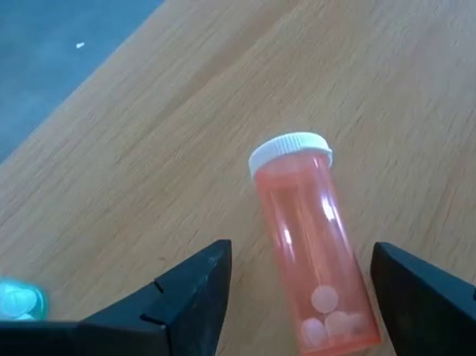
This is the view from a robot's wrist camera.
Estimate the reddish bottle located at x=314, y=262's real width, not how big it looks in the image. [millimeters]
23
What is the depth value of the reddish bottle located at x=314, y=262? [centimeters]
10.8
